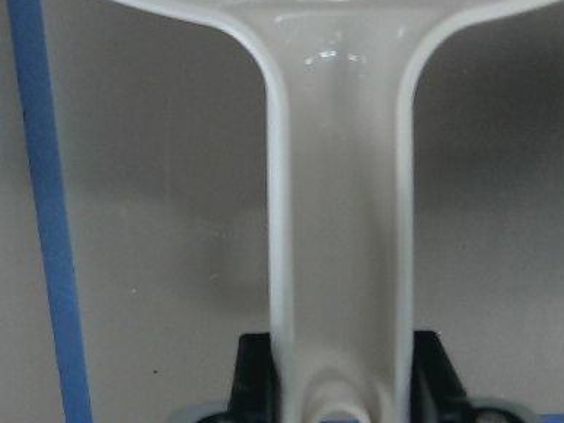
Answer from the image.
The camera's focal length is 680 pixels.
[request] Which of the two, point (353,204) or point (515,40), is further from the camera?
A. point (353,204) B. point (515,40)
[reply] B.
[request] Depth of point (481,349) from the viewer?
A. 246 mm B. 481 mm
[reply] A.
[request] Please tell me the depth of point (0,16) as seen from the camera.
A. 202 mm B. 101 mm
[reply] A.
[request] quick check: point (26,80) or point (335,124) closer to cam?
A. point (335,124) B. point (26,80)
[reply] A.
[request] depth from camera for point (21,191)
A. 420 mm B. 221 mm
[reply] B.
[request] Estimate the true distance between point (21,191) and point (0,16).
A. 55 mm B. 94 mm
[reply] A.
